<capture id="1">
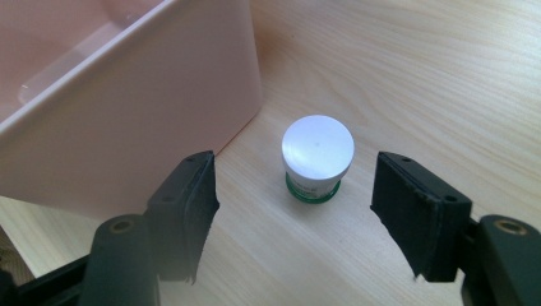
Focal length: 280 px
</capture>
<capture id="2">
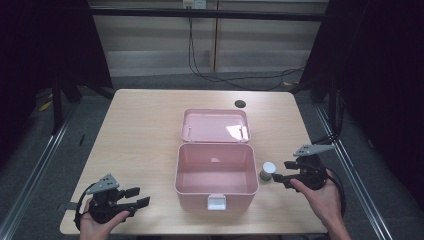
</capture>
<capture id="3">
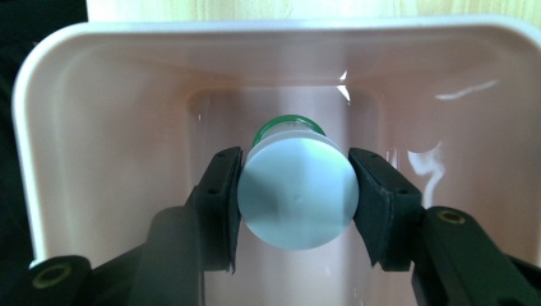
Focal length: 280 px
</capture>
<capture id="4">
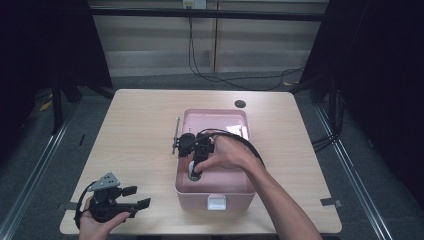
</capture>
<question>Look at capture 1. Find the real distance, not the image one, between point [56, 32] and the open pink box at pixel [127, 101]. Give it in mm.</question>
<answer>227 millimetres</answer>
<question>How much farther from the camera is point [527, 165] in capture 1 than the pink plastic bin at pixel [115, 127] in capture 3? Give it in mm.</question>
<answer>68 millimetres</answer>
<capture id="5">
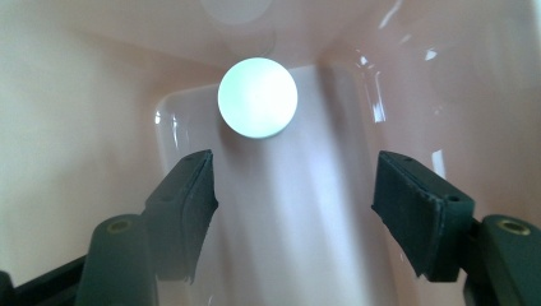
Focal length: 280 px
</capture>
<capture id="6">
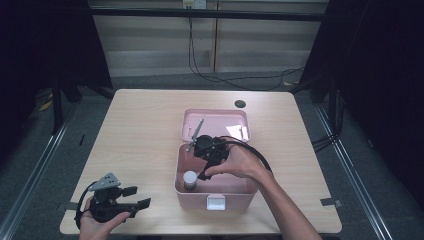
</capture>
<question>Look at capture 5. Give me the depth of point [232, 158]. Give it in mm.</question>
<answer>199 millimetres</answer>
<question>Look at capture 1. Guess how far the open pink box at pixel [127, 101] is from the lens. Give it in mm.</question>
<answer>118 millimetres</answer>
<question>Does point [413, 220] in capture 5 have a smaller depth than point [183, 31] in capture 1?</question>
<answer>Yes</answer>
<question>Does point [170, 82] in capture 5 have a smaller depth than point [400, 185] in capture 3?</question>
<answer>No</answer>
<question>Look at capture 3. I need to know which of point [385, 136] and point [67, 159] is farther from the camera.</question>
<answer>Point [385, 136]</answer>
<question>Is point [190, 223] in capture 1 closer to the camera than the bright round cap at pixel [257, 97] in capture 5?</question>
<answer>Yes</answer>
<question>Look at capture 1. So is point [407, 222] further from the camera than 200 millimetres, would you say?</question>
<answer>No</answer>
